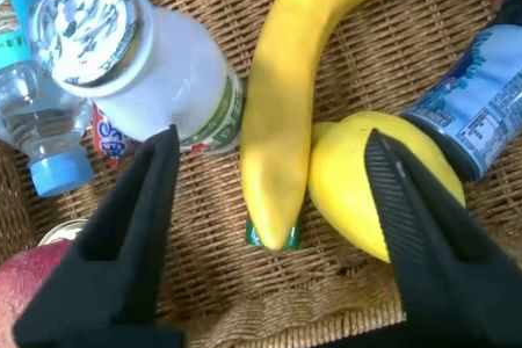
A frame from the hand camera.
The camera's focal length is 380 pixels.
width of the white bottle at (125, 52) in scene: 4.3 cm
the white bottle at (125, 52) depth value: 10.6 cm
